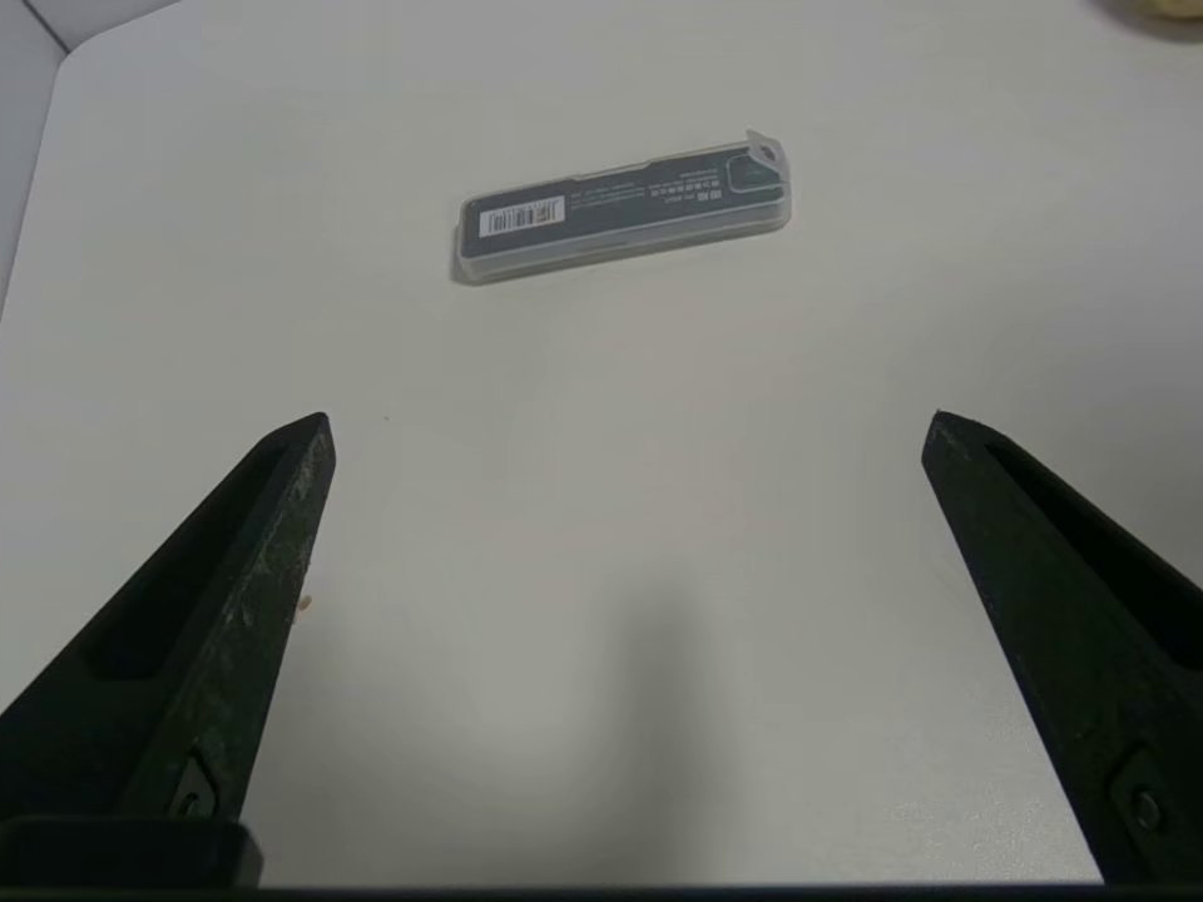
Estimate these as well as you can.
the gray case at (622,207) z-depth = 30.2 cm
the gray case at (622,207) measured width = 3.5 cm
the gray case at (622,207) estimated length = 12.8 cm
